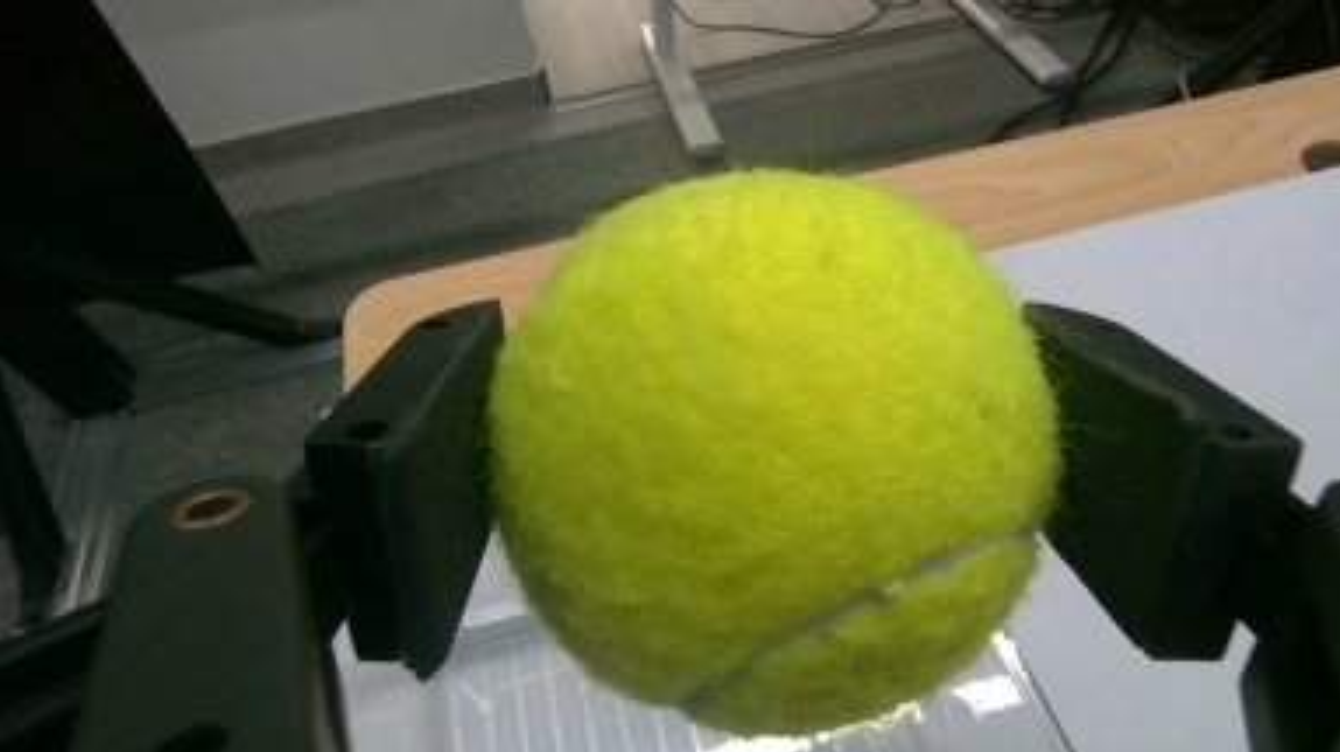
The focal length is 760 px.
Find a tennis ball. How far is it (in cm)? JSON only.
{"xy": [774, 445], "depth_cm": 7.6}
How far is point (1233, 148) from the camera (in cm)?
44.2
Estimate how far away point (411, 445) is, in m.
0.08
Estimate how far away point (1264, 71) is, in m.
1.38
